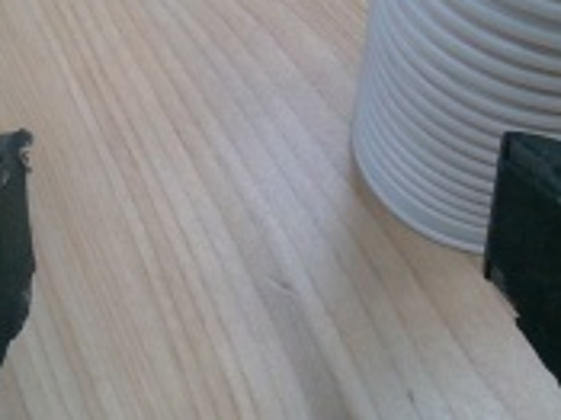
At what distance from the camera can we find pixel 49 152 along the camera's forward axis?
201 millimetres

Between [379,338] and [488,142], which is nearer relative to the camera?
[488,142]

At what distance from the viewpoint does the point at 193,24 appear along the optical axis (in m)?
0.22

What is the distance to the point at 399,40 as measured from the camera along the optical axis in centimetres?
14.1

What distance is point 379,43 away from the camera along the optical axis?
154 millimetres

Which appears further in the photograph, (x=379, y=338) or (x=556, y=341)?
(x=379, y=338)

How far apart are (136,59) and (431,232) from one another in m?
0.10

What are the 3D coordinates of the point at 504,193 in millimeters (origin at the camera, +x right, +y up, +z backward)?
(30, 2, -100)

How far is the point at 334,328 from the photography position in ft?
0.58

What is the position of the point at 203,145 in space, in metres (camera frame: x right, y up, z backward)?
(-0.023, 0.019, -0.201)

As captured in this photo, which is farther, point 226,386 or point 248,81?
point 248,81

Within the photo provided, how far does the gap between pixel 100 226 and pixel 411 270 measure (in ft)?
0.27

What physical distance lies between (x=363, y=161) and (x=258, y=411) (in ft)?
0.23

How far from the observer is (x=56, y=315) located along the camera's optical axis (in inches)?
7.05

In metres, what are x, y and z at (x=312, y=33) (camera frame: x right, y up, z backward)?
(0.010, 0.056, -0.220)

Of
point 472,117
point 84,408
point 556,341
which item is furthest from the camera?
point 84,408

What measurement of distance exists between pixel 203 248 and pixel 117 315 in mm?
28

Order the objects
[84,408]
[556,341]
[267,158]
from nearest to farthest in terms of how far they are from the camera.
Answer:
[556,341] → [84,408] → [267,158]

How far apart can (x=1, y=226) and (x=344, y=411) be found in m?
0.11

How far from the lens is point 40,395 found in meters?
0.17

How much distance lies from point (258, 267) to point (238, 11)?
3.52 inches

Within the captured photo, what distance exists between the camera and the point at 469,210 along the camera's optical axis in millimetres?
168

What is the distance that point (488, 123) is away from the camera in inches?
5.41
